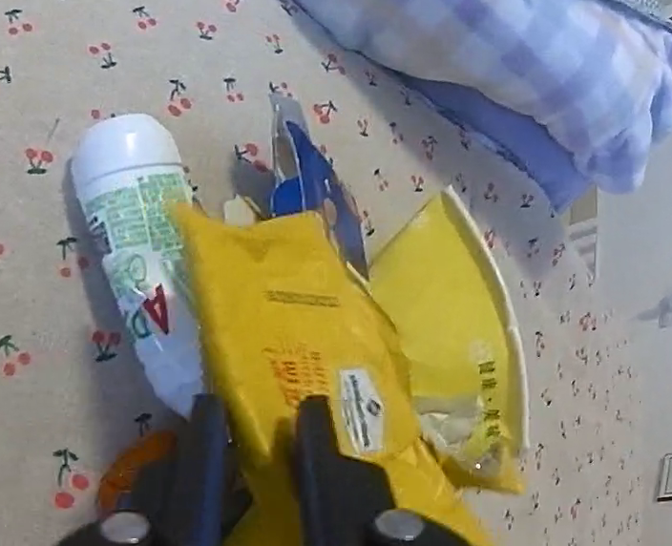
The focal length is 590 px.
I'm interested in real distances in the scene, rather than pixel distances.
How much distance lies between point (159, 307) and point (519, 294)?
287mm

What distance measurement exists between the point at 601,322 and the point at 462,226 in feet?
1.100

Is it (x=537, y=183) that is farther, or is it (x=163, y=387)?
(x=537, y=183)

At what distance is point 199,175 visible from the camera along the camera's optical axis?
0.756ft

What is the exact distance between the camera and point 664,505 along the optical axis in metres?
0.778

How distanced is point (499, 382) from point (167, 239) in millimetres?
145

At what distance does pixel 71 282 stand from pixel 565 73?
0.274 meters

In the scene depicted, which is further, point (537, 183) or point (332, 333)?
point (537, 183)

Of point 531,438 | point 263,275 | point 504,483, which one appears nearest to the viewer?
point 263,275

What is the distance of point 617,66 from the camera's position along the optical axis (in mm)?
307

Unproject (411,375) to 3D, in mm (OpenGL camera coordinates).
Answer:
(31, -41, -235)

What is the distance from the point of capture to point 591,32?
0.299 metres

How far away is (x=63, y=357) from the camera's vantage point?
0.170 m

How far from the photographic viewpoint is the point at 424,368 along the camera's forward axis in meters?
0.237

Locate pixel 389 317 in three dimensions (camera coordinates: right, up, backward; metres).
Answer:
(0.022, -0.018, -0.236)

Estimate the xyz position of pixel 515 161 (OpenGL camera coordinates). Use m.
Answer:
(0.130, 0.078, -0.402)

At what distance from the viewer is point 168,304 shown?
17.5cm

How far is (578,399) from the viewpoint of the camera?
0.445 meters

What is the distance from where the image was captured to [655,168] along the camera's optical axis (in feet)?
4.698

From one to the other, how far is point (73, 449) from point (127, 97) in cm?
13.5

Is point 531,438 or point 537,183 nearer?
point 531,438

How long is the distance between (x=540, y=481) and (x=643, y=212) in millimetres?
1211

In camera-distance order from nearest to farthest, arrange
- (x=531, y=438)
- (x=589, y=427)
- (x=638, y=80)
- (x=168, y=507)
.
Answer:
(x=168, y=507)
(x=638, y=80)
(x=531, y=438)
(x=589, y=427)
